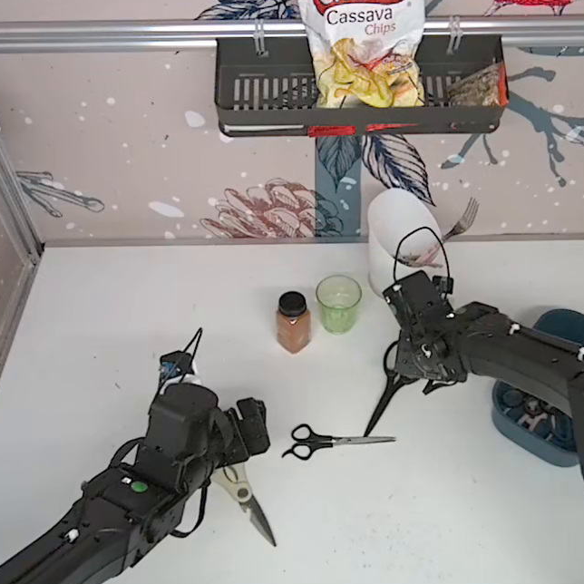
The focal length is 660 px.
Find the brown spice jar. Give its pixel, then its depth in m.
(294, 314), 1.005 m
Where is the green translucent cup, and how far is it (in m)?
(338, 296), 1.090 m
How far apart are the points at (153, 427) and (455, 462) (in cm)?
47.0
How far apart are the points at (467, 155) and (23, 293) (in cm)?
84.5
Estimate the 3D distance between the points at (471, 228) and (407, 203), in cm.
10.9
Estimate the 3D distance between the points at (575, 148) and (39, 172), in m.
0.946
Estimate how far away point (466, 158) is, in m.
1.170
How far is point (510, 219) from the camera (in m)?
1.253
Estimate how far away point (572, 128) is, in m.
1.126
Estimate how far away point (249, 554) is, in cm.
88.7
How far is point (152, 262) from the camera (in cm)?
122.9
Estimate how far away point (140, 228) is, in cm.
125.7
